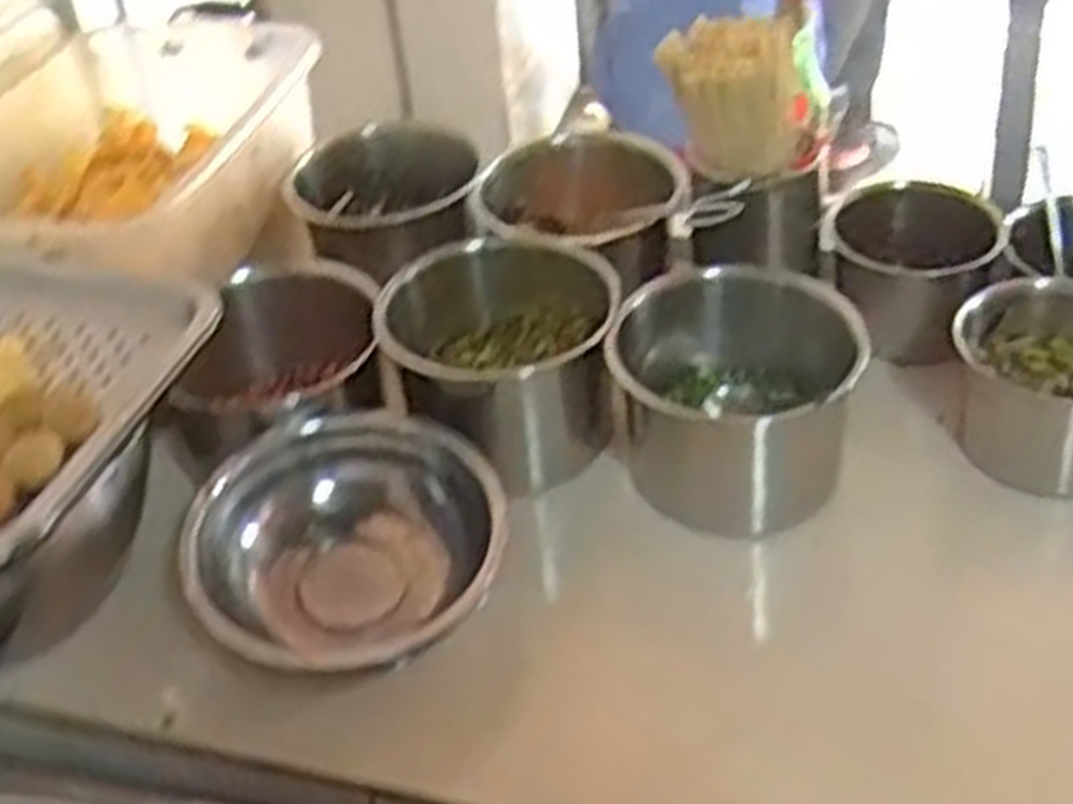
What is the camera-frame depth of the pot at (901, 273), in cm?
108.6
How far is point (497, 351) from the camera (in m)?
0.94
